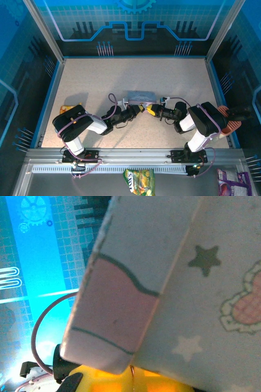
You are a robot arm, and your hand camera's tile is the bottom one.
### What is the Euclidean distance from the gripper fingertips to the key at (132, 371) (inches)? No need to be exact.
approximately 1 in

